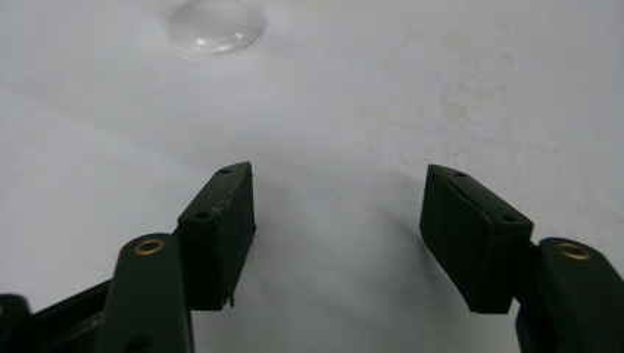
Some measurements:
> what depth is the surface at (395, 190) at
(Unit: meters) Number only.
0.120
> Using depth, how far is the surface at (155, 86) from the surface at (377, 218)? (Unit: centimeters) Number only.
11.0
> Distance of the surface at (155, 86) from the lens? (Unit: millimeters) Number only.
140
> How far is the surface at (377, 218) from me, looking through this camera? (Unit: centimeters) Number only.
11.5
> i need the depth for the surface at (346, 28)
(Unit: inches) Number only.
6.5
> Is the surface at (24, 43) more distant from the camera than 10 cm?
yep
